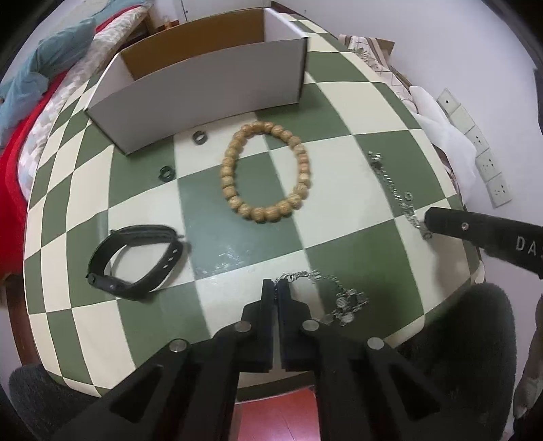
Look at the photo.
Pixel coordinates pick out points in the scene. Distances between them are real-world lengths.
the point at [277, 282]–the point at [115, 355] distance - 6.0 inches
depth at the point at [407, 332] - 4.7 inches
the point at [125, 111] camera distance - 4.4 inches
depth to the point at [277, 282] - 4.7 inches
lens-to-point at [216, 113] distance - 6.1 inches
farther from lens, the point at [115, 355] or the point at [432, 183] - the point at [432, 183]
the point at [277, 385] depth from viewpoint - 4.4 inches
